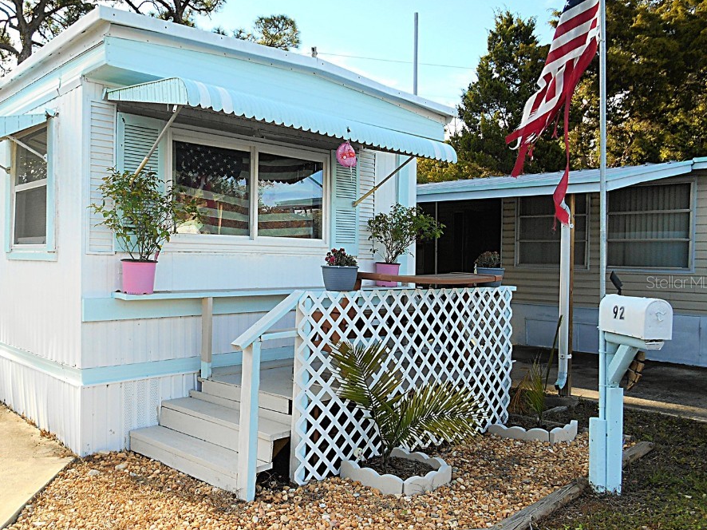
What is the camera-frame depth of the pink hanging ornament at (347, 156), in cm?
429.4
